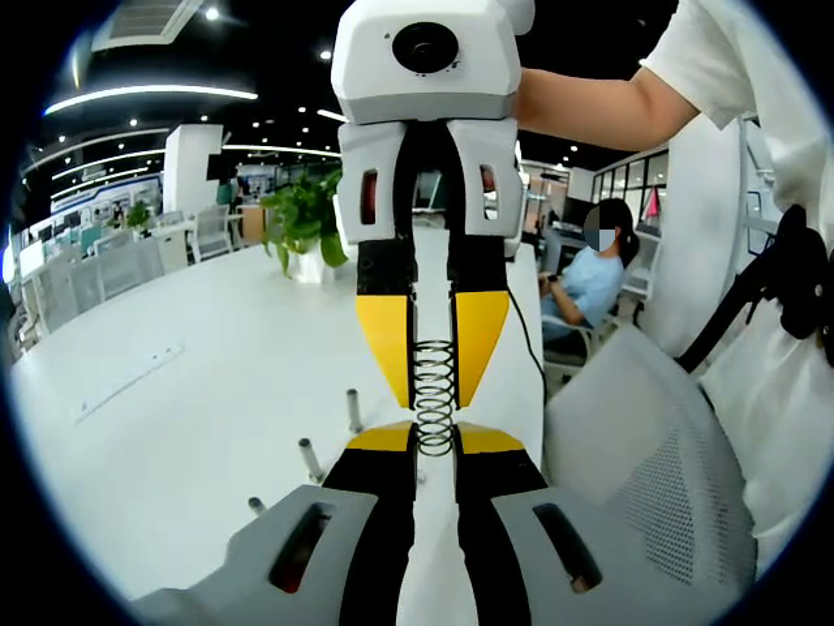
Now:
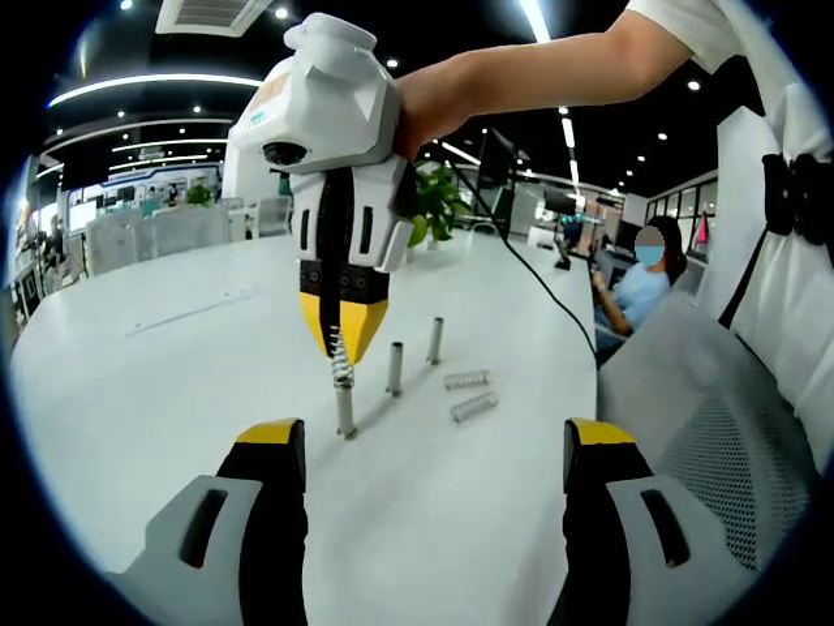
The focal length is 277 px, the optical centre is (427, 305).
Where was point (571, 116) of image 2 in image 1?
hidden
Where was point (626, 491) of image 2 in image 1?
on the gripper
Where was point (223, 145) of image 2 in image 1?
[161, 155]
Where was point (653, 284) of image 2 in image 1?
[605, 271]
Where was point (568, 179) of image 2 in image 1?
hidden
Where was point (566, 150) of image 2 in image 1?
hidden
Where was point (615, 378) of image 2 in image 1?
[563, 420]
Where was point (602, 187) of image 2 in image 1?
[546, 162]
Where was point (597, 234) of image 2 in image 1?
[543, 209]
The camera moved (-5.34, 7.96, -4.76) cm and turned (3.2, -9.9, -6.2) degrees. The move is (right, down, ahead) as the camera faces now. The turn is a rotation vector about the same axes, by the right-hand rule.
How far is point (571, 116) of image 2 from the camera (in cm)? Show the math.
Same point in image 1: hidden, so can't triangulate
Depth by eye: about 315.3 cm
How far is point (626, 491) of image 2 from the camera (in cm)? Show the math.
Same point in image 1: it moves with the camera, so can't triangulate
Depth by eye: about 4.9 cm
